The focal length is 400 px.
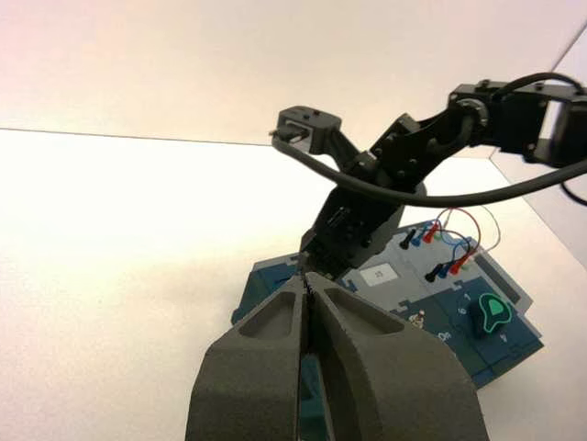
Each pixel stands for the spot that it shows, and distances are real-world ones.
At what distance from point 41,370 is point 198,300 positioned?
186mm

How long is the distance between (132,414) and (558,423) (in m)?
0.53

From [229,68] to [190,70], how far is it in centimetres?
6.5

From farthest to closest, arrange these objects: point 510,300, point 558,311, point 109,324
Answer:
point 558,311
point 510,300
point 109,324

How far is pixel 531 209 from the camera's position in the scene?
2.924 ft

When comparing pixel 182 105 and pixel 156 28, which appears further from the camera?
pixel 182 105

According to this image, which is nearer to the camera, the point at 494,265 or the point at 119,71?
the point at 494,265

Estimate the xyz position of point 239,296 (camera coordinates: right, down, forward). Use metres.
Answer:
(-0.073, 0.102, 0.535)

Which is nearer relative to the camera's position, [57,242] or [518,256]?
[57,242]

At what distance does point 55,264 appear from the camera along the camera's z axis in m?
0.49

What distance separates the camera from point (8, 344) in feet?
1.36

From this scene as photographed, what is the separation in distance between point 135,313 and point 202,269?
108 millimetres

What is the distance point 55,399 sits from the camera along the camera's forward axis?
389mm

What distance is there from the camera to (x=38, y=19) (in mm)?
542

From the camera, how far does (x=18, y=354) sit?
40.9 centimetres

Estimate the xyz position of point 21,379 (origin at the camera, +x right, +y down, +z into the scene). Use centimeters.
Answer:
(-27.9, 16.4, 39.3)

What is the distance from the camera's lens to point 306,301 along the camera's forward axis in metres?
0.12

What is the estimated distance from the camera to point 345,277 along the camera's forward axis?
48.8cm

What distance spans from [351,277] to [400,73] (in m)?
0.45

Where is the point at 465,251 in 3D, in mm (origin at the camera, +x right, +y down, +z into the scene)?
(235, 42, 551)

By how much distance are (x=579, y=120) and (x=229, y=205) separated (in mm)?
494

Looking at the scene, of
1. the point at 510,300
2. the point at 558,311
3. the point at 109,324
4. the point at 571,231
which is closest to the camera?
the point at 109,324

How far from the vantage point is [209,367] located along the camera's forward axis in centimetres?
7.4
